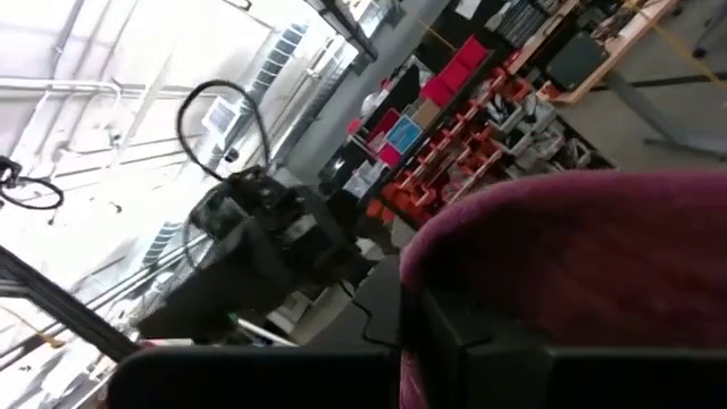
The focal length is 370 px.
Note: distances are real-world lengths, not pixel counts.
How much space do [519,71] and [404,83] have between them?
236.4 centimetres

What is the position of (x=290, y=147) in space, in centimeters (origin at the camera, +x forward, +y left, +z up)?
(500.3, 102.4, 81.0)

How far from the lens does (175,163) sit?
4.001m

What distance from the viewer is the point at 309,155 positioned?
4.961m

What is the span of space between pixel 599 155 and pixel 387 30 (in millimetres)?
3484

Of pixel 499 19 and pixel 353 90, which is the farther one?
pixel 353 90

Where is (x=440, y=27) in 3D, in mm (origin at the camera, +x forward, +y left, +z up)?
(4470, -926, 2197)

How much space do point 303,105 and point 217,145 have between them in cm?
128.4

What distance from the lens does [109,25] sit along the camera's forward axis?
7.481ft

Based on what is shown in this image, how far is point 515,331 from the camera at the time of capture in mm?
61

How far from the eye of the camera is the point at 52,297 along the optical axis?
564 mm

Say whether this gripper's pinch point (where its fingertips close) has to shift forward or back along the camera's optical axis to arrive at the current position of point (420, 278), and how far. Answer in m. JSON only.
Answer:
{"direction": "back", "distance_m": 0.023}

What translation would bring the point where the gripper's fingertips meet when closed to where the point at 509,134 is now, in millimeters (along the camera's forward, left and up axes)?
(1869, -775, 408)

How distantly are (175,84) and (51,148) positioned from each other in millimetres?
1070

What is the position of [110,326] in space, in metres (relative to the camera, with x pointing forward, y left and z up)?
(0.585, 0.412, -0.195)

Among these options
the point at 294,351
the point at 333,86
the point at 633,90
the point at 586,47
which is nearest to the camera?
the point at 294,351

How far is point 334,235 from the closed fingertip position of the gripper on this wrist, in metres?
0.168

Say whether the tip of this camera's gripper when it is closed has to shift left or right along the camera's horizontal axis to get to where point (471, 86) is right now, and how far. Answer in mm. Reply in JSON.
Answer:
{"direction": "right", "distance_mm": 567}

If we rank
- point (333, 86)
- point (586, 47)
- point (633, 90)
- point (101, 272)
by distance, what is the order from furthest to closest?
1. point (333, 86)
2. point (101, 272)
3. point (633, 90)
4. point (586, 47)

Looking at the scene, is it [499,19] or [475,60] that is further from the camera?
[499,19]

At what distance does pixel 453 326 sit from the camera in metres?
0.064

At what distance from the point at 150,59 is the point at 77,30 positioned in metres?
0.653

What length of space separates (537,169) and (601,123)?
1557 millimetres

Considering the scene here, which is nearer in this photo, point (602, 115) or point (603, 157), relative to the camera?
point (603, 157)

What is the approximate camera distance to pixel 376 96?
4413mm

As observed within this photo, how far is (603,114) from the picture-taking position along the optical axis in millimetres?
3141

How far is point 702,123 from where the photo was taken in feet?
6.799
